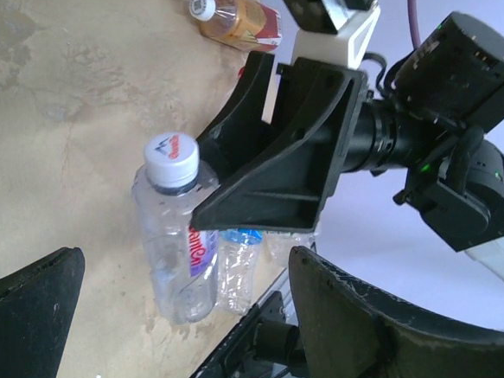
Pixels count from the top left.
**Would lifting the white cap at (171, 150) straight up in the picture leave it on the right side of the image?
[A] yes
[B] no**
[B]

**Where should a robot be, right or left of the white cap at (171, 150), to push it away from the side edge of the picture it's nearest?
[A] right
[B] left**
[B]

